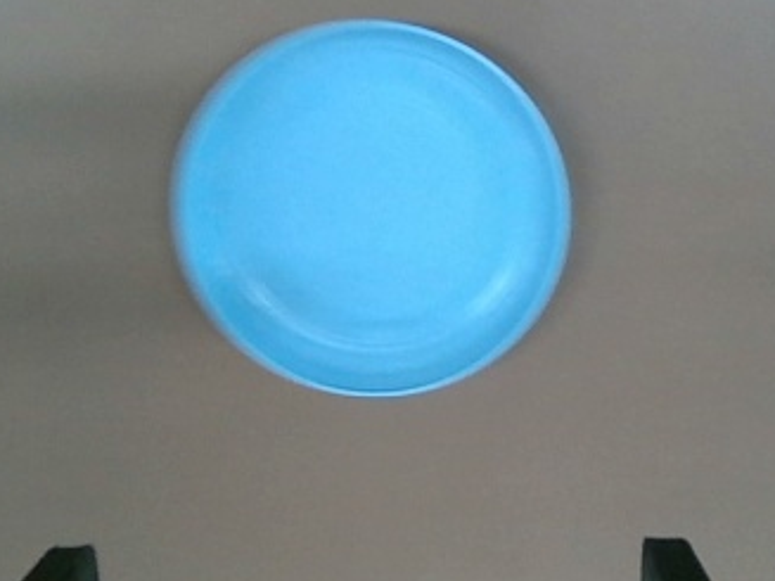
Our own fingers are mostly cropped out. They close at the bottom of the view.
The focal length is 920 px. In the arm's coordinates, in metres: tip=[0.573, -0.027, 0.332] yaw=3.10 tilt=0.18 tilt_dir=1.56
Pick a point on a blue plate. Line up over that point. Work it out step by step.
Blue plate: at (370, 207)
Going straight down, the gripper lands at: (409, 169)
Error right in the picture ≈ -0.020 m
Error up in the picture ≈ -0.021 m
Picture right, in the arm's axes = (cos(yaw), sin(yaw)) = (cos(3.10), sin(3.10)) = (-0.999, 0.042)
Picture up, in the arm's axes = (-sin(yaw), cos(yaw)) = (-0.042, -0.999)
Move = error right · picture right + error up · picture up = -0.020 · (-0.999, 0.042) + (-0.021) · (-0.042, -0.999) = (0.021, 0.020) m
Target = tip + move = (0.573, -0.027) + (0.021, 0.020) = (0.594, -0.007) m
Length of the move = √(0.021² + 0.020²) = 0.029 m
Lined up before the move (within 0.02 m)? 0.029 ≥ 0.02, so no
